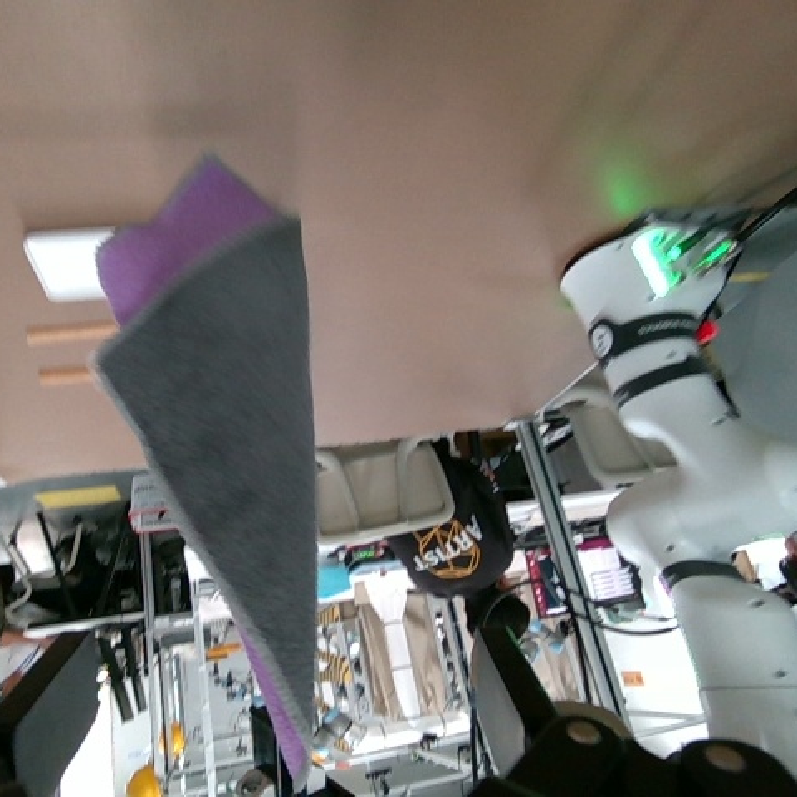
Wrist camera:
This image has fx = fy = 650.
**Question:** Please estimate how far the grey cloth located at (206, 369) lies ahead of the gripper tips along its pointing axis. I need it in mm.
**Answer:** 83 mm

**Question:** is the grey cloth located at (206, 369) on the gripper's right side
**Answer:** No

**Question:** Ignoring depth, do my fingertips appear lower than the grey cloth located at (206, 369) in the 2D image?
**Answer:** Yes

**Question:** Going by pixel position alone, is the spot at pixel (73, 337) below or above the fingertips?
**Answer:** Above

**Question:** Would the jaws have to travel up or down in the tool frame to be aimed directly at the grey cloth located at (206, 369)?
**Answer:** Up

